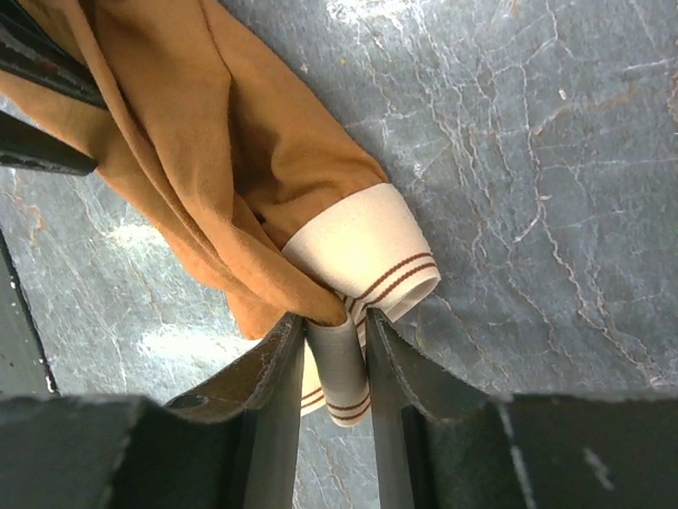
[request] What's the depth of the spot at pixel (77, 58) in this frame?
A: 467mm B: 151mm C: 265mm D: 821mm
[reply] B: 151mm
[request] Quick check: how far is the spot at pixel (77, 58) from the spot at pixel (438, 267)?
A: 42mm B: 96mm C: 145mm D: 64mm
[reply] C: 145mm
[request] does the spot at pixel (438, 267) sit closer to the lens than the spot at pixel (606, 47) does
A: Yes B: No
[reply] B: No
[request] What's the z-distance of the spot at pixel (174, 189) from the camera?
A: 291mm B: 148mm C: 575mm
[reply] B: 148mm
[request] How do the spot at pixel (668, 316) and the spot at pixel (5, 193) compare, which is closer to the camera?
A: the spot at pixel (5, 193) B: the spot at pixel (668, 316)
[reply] B: the spot at pixel (668, 316)
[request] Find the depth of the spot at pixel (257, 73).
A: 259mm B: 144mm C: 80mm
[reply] B: 144mm
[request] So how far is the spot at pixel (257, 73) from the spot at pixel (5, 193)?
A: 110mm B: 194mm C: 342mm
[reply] B: 194mm
